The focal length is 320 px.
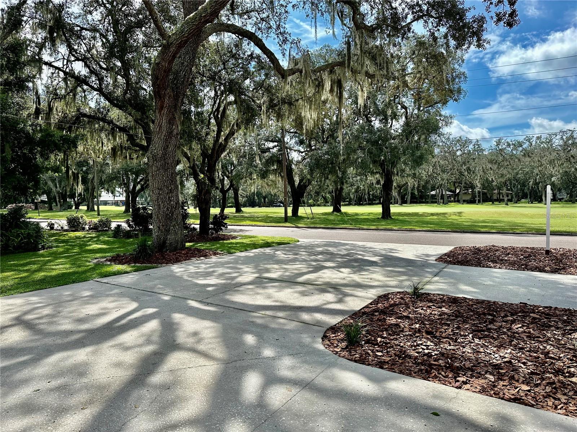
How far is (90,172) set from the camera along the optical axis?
36.4 meters

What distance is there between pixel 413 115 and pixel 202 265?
18660mm

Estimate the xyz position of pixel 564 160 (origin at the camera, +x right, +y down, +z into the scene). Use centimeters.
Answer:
(3829, -769, 4497)

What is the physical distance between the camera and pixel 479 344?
9.93ft

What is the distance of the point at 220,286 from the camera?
213 inches

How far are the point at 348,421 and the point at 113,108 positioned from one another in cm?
1655

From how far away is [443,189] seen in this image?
6022 centimetres

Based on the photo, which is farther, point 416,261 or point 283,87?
point 283,87

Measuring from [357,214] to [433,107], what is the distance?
12.6 m

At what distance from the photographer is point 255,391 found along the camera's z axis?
234 centimetres

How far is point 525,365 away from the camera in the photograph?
2.63m

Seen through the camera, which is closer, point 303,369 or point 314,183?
point 303,369

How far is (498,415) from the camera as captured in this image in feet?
6.75

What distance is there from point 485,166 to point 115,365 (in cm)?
6144

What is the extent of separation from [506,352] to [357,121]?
20.8 metres

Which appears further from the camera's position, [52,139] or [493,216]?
[493,216]

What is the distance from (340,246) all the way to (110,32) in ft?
38.0

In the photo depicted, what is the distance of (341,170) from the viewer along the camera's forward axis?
2262cm

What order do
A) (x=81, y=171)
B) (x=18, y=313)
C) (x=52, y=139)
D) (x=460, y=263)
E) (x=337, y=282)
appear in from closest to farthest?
(x=18, y=313) → (x=337, y=282) → (x=460, y=263) → (x=52, y=139) → (x=81, y=171)

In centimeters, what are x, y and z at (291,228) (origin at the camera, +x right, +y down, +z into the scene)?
(20, 71, 1861)

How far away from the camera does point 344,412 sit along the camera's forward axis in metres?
2.10

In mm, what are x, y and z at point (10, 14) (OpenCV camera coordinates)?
(-8800, -6370, 10242)

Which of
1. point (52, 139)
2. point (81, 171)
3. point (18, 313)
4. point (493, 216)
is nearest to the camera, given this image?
point (18, 313)
